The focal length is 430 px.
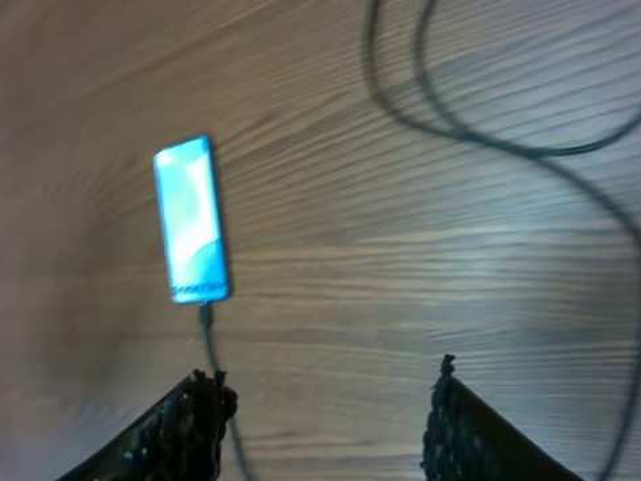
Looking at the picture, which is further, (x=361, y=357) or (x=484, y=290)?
(x=361, y=357)

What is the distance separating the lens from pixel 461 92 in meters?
0.302

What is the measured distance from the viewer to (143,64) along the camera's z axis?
0.462m

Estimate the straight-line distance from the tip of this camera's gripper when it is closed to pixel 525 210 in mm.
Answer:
240

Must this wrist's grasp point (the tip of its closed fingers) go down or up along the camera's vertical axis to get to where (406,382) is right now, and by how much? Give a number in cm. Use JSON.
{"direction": "down", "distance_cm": 7.6}

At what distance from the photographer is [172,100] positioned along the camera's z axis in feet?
1.454

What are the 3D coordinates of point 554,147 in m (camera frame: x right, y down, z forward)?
(0.152, -0.060, 0.275)

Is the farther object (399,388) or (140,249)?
(140,249)

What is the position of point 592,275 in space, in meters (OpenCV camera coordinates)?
(0.172, 0.022, 0.268)

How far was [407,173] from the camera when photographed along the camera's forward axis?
0.325 metres

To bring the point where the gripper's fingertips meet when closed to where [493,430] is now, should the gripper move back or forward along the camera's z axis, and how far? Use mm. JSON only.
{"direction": "back", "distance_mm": 28}

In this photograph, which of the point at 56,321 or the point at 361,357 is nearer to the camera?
the point at 361,357

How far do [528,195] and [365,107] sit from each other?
5.45 inches

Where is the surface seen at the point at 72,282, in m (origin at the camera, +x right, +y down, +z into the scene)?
(-0.309, 0.053, 0.548)

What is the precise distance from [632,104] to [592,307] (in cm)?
12.6

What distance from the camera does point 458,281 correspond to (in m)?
0.311

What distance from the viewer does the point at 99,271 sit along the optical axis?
0.520 meters

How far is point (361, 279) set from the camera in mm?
349

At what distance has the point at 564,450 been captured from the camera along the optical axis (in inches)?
11.12

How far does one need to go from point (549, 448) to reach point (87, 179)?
536 millimetres

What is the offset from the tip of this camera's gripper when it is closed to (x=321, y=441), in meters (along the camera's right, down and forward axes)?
(-0.001, 0.141, 0.283)

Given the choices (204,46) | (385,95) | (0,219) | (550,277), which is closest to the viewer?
(550,277)

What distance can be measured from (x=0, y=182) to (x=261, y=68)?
47.3cm

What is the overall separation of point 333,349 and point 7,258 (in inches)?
20.87

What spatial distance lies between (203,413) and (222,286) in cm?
34.1

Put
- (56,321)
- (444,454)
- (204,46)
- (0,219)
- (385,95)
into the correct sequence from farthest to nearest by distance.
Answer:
(0,219) > (56,321) > (204,46) > (385,95) > (444,454)

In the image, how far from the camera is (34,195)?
0.582 m
